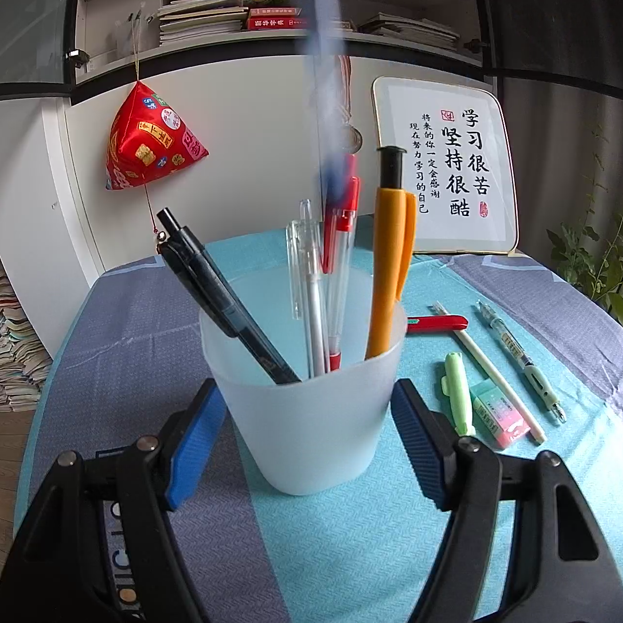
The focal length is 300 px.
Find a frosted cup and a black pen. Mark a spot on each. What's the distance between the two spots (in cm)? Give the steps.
Frosted cup: pixel (311, 404), depth ~ 8.4 cm
Black pen: pixel (213, 291), depth ~ 10.5 cm
Offset in the image plane ~ 4.9 cm
Depth offset = 10.5 - 8.4 = 2.1 cm
Distance = sqrt(offset in the image plane**2 + depth offset**2) = sqrt(4.9**2 + 2.1**2) = 5.3 cm
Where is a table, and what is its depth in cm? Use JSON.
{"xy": [359, 550], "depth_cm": 10.5}
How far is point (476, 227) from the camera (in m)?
0.328
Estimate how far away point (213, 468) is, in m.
0.144
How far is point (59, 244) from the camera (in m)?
0.437
